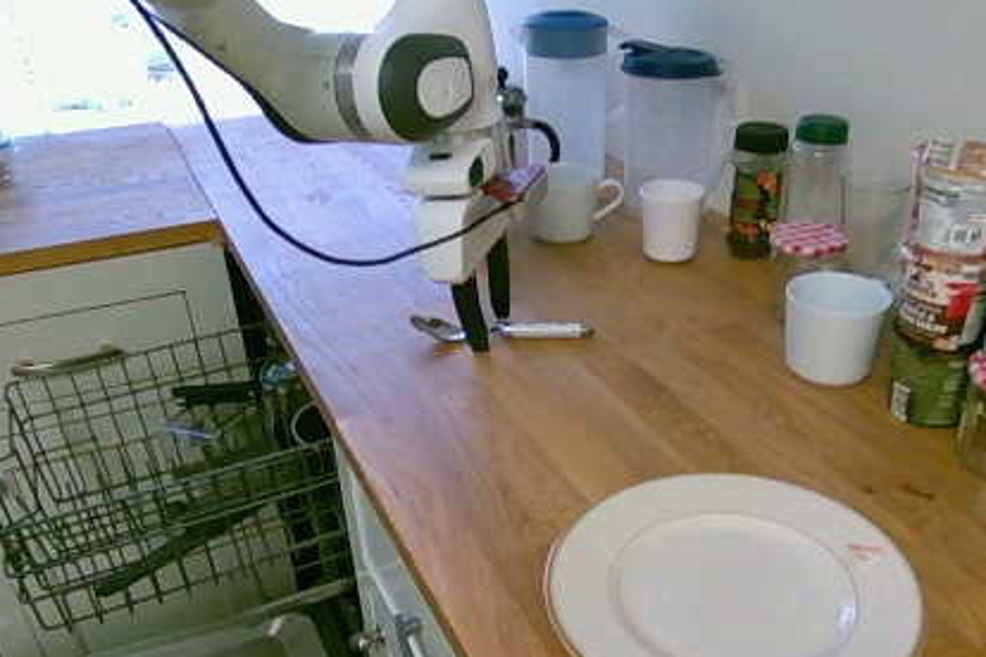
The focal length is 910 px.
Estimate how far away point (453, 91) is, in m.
0.766
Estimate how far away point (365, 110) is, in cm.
73.9
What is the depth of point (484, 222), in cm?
89.4
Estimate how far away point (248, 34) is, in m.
0.726
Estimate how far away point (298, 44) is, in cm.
76.5
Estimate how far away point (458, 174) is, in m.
0.809
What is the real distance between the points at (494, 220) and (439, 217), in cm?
10.8
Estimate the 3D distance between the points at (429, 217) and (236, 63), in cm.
19.5
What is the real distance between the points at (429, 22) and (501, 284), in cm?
29.9
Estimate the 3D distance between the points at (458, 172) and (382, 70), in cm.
11.6
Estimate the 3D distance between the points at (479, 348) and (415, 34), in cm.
31.2
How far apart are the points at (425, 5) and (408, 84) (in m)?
0.084
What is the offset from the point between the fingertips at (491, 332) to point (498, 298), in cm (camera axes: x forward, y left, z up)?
2.3, -0.6, 3.9
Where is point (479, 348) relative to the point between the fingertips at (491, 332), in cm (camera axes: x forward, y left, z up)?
-4.1, 0.8, -2.2
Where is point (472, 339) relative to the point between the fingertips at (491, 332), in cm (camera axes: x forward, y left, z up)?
-4.8, 1.5, -1.3
